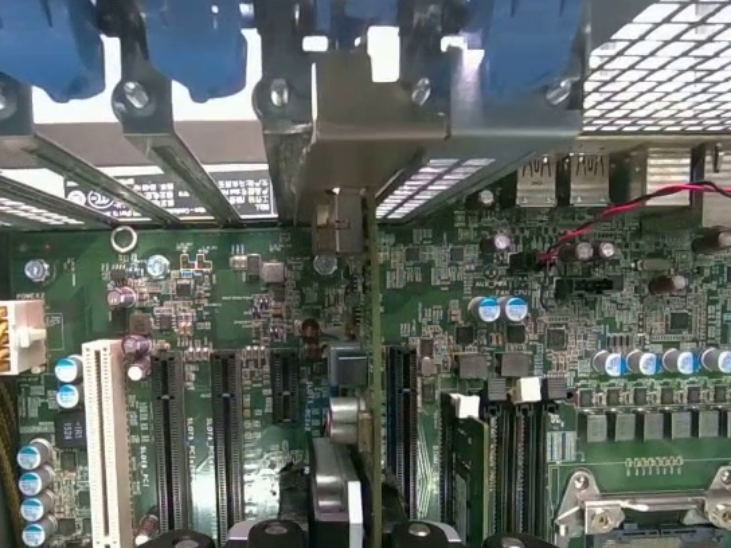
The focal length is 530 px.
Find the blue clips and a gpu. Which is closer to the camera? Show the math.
Blue clips: at (198, 42), depth: about 6.5 cm
Gpu: at (339, 507), depth: about 12.0 cm
Comparison: 6.5 < 12.0
Answer: blue clips
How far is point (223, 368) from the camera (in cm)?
18.3
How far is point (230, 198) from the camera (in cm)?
13.9
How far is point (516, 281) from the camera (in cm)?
18.8
